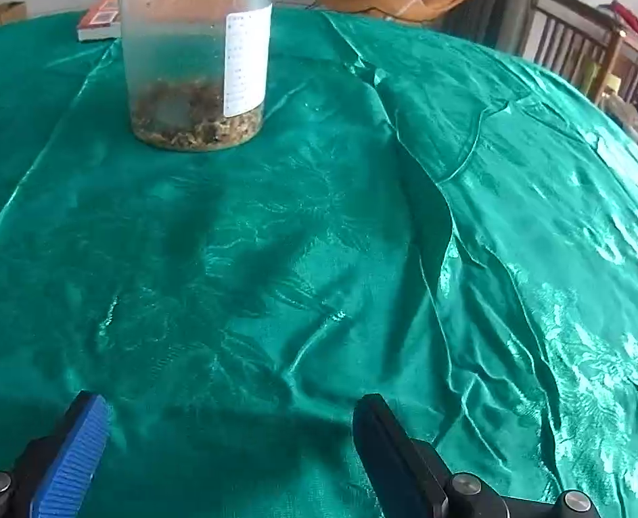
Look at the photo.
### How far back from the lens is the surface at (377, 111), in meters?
0.283 m

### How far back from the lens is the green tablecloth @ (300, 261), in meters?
0.170 m

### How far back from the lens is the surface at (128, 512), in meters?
0.091 m

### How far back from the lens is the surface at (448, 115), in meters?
0.309 m

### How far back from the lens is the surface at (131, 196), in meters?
0.182 m

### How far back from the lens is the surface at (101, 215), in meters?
0.169 m

